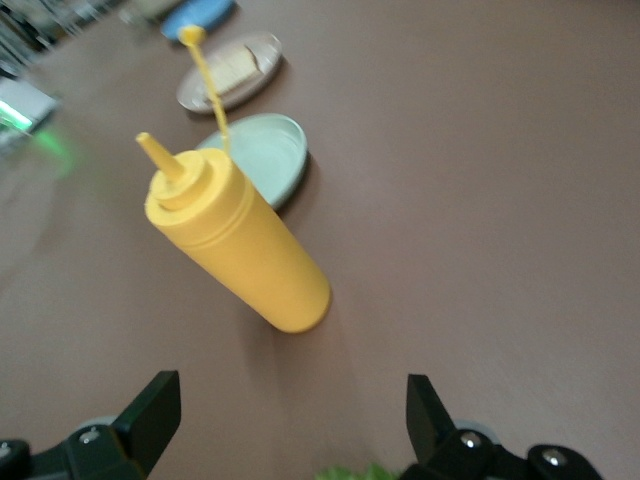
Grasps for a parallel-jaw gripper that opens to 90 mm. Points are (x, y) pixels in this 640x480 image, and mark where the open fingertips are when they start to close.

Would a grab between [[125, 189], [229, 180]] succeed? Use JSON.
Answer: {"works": true}

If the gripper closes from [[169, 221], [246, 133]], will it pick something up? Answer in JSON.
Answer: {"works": false, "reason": "slips"}

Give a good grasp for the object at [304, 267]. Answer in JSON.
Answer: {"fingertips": [[145, 211], [220, 146]]}

